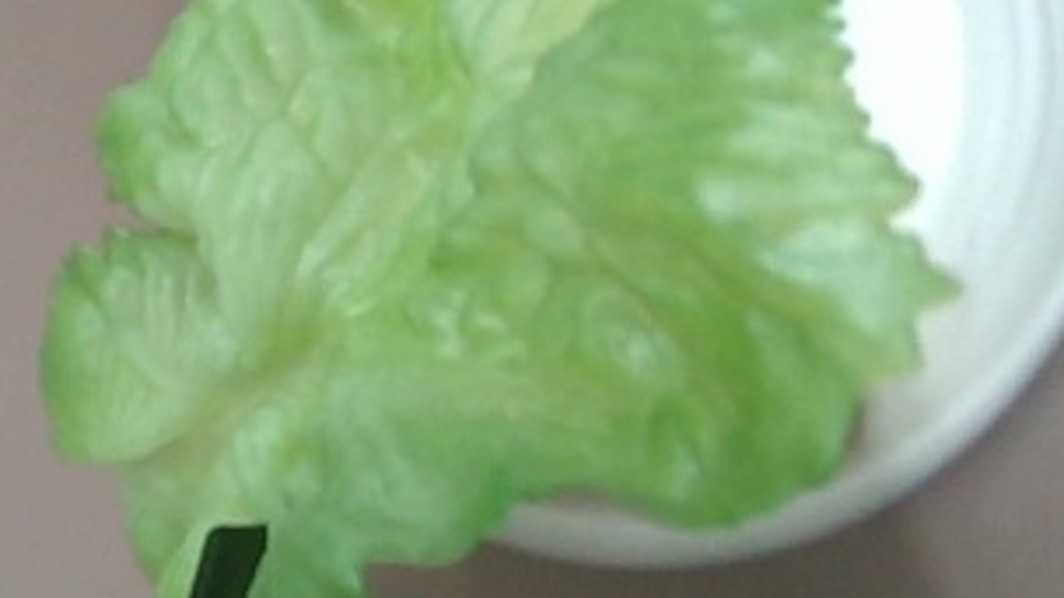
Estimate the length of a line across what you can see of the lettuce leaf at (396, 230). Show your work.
True span ≈ 10.1 cm
Endpoints: (42, 349), (846, 81)
Span in the image = √((846 - 42)² + (349 - 81)²) = 847 px
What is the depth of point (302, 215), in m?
0.158
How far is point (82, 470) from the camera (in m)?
0.361
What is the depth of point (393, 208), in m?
0.155
